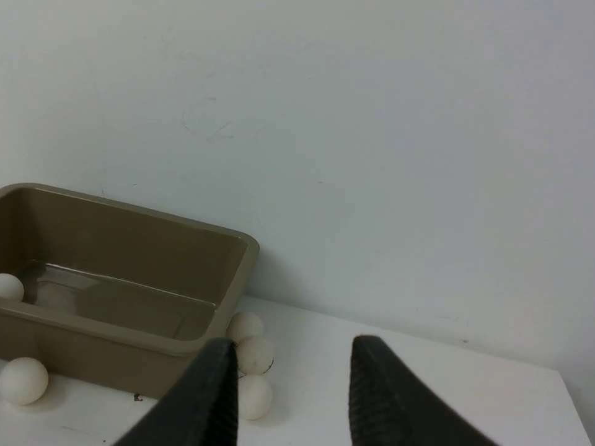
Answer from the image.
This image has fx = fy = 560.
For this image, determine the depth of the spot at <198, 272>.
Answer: 66.7 centimeters or so.
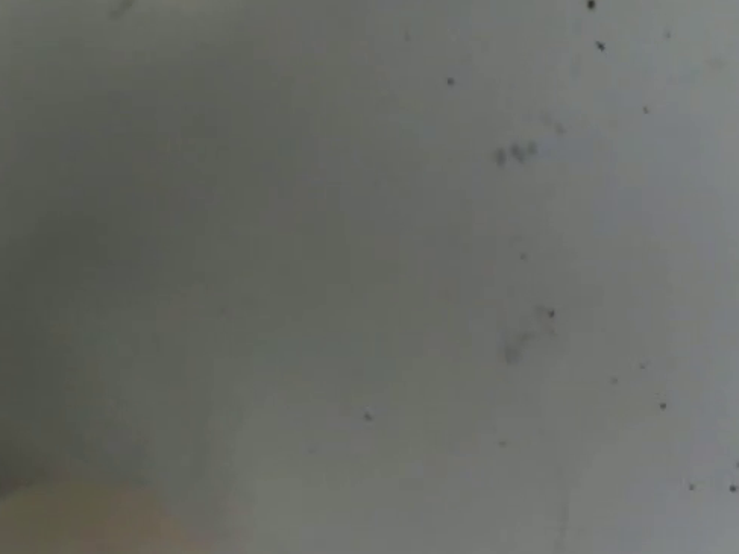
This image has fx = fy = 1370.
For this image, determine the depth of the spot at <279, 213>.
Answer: 21.1 centimeters or so.
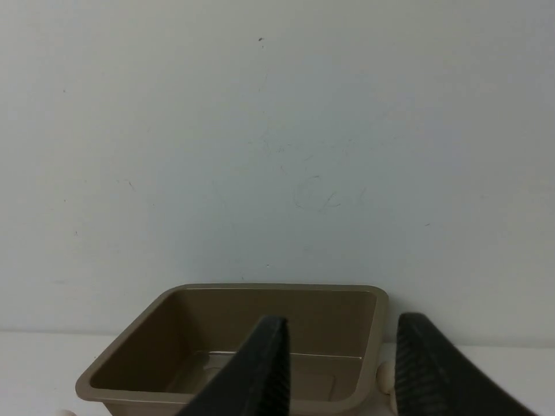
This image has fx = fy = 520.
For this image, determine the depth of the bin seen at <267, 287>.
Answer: 69.3 centimeters or so.
